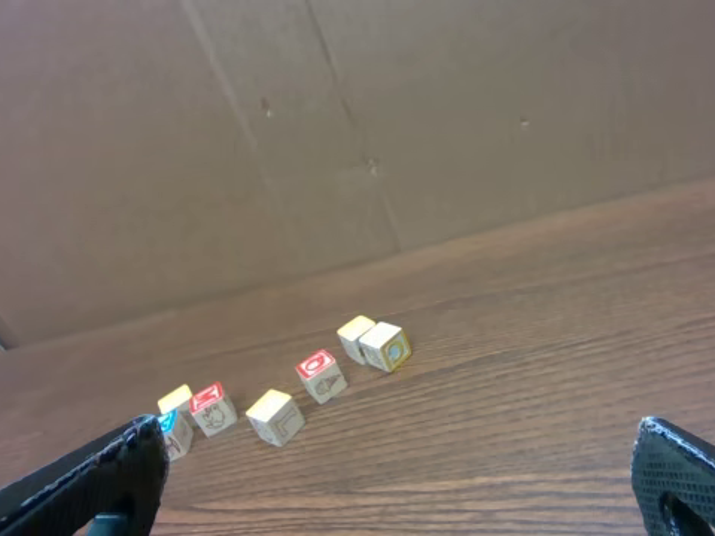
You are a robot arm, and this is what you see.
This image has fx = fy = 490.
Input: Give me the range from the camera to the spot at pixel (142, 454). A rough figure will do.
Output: 9 centimetres
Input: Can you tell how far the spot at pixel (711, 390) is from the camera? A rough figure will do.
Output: 28 centimetres
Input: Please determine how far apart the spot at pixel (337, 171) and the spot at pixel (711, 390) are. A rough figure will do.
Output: 47 centimetres
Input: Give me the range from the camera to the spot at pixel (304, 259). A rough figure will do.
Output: 71 centimetres
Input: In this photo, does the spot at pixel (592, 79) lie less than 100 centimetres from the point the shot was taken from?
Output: yes
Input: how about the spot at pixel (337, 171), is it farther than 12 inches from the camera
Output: yes
